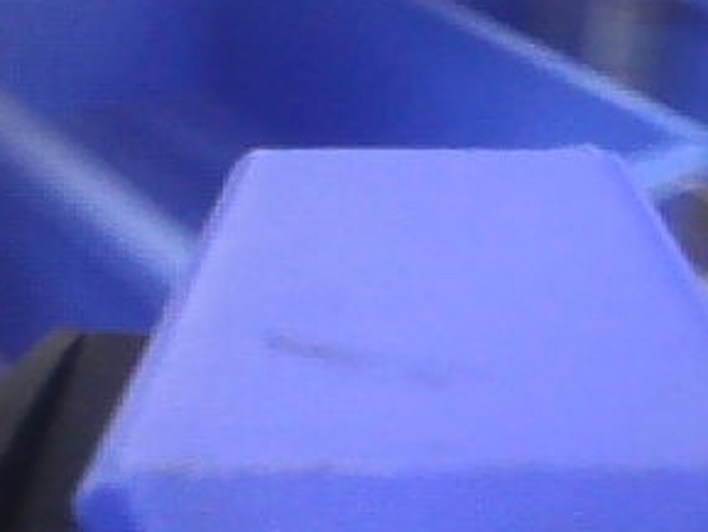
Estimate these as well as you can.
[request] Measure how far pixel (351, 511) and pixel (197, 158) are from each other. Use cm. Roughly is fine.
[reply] 86
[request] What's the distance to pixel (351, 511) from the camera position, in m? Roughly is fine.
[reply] 0.07
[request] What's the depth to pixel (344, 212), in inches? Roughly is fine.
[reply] 4
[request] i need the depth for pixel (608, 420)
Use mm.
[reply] 78
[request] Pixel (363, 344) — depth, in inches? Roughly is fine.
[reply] 3
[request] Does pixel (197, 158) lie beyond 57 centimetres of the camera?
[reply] yes
